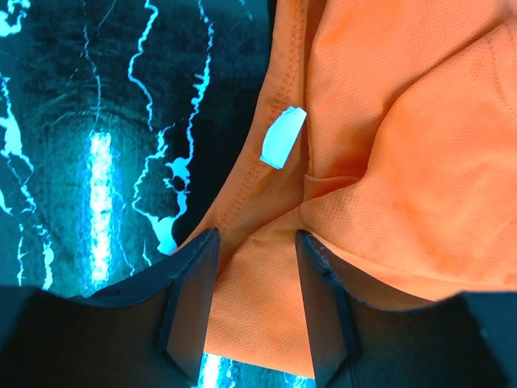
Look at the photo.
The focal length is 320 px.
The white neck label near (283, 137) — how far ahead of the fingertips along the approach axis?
Something like 24 mm.

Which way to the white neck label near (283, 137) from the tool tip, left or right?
Confirmed: right.

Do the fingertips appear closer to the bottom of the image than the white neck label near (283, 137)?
Yes.

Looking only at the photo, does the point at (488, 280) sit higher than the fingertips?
No.

